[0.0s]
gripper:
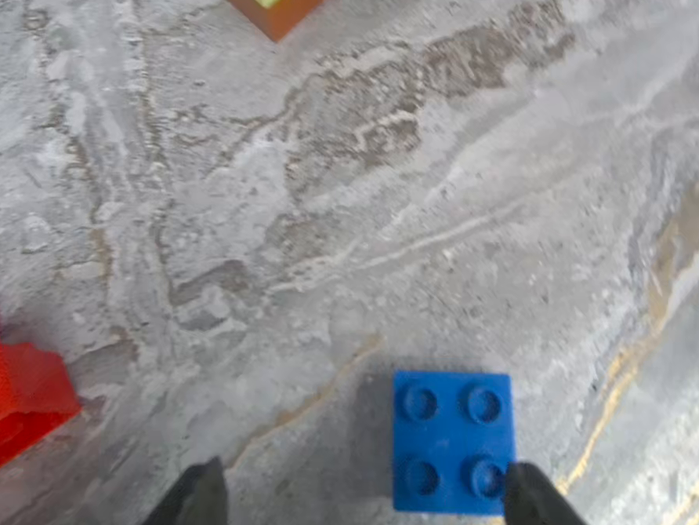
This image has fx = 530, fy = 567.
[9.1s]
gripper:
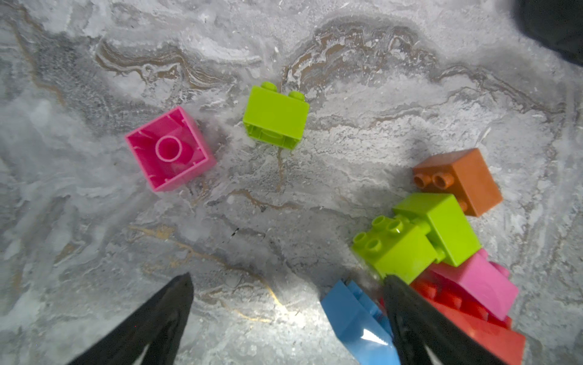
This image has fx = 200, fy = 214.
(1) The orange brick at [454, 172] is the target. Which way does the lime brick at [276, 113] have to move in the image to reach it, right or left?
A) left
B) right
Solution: B
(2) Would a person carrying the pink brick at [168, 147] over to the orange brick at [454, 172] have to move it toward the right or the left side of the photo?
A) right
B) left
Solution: A
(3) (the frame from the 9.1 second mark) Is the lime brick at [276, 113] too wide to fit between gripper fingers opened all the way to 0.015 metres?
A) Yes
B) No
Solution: A
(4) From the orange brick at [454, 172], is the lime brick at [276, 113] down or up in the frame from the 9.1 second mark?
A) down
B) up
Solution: B
